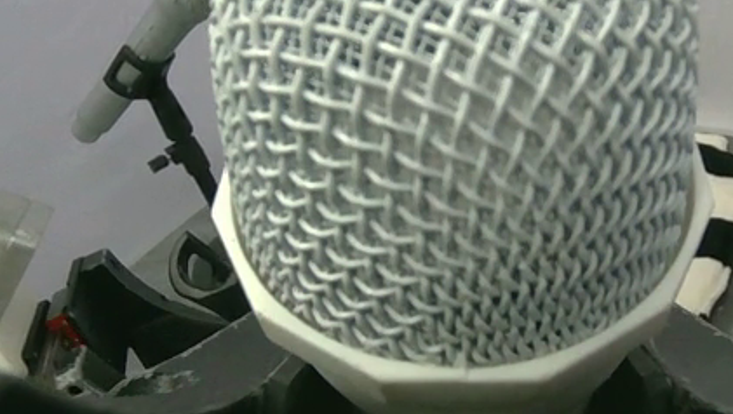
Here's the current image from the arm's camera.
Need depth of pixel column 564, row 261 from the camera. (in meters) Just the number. 0.067
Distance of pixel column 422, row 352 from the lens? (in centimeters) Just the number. 7.1
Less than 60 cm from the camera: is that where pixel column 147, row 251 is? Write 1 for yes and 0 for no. 0
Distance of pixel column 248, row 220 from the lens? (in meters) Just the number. 0.077
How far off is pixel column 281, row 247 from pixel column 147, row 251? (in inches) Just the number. 32.7
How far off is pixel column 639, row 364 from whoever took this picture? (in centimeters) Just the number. 8.0
